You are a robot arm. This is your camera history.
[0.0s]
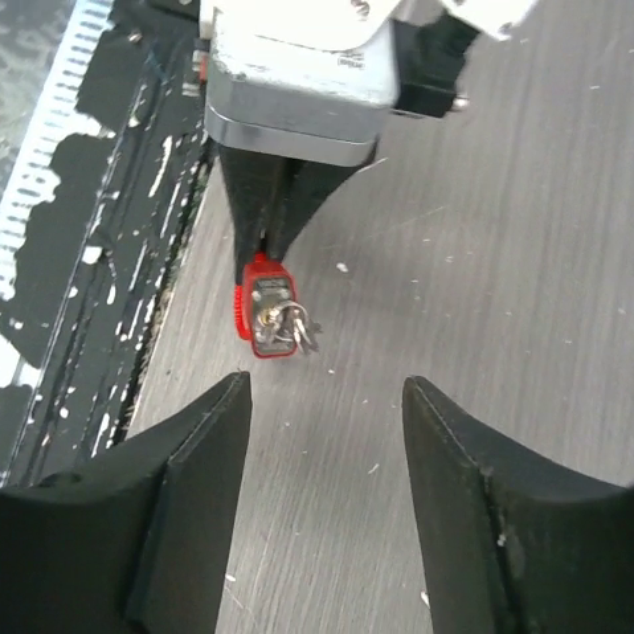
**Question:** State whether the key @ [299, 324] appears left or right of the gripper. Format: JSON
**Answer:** {"value": "left"}

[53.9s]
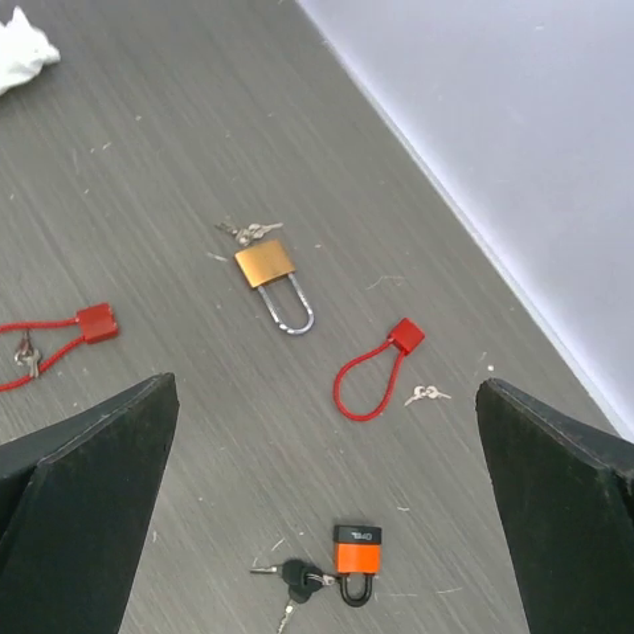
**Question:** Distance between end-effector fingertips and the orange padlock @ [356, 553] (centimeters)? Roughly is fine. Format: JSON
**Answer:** {"value_cm": 40}

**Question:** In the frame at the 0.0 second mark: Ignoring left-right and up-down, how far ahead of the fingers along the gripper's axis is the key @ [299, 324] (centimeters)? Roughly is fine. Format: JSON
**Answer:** {"value_cm": 5}

